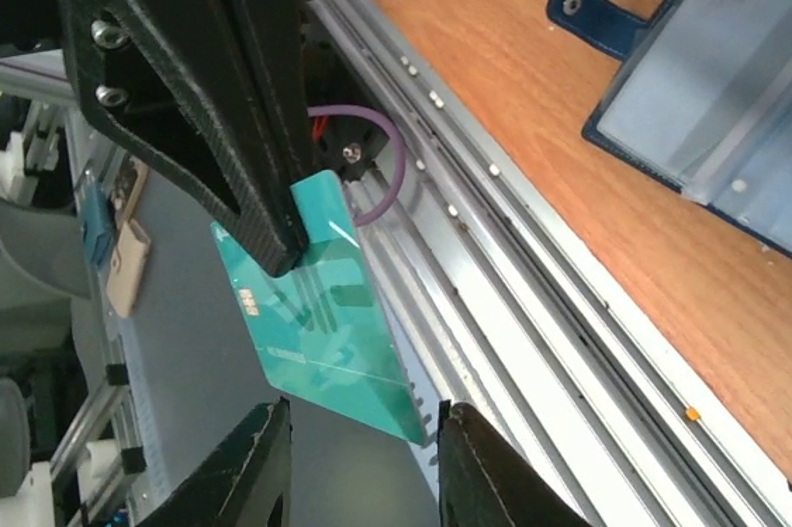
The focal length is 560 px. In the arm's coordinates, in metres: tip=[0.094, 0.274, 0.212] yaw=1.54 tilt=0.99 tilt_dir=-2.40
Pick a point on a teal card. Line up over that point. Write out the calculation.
Teal card: pixel (315, 321)
Where the gripper would land: (406, 423)
Offset right in the image ≈ -0.026 m
Offset up in the image ≈ 0.019 m
Image right, in the arm's axes = (cos(yaw), sin(yaw)) = (cos(1.54), sin(1.54)) = (0.031, 1.000)
Image up, in the arm's axes = (-sin(yaw), cos(yaw)) = (-1.000, 0.031)
Move = offset right · image right + offset up · image up = -0.026 · (0.031, 1.000) + 0.019 · (-1.000, 0.031) = (-0.020, -0.025) m
Goal = tip + move = (0.094, 0.274) + (-0.020, -0.025) = (0.074, 0.249) m
Length of the move = √((-0.020)² + (-0.025)²) = 0.032 m
Lined up to begin with (within 0.02 m)? 0.032 ≥ 0.02, so no
